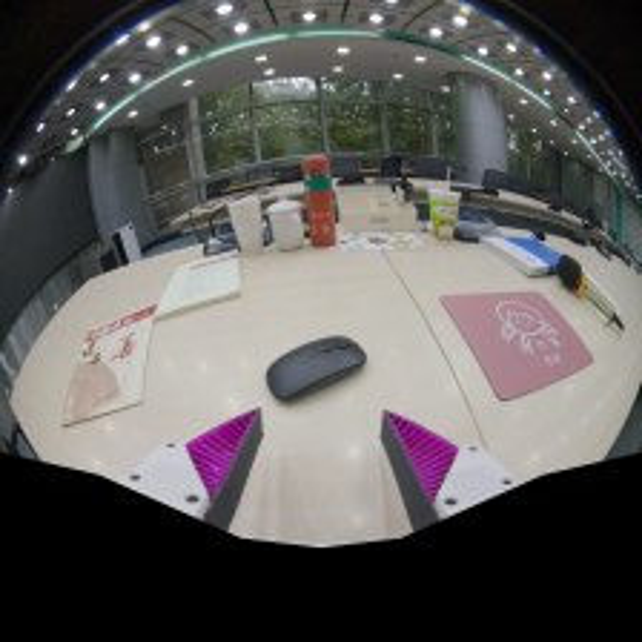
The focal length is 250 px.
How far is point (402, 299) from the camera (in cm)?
38.1
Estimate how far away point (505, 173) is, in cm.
238.2
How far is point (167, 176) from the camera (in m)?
3.863
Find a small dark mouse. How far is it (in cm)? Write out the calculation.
Location: (310, 365)
Endpoints: (267, 385), (357, 345)
Size in pixels = √((357 − 267)² + (385 − 345)²) = 98 px
True size ≈ 10.5 cm
Distance = focal length × true size ÷ size in pixels = 250 × 10.5 ÷ 98 = 26.8 cm
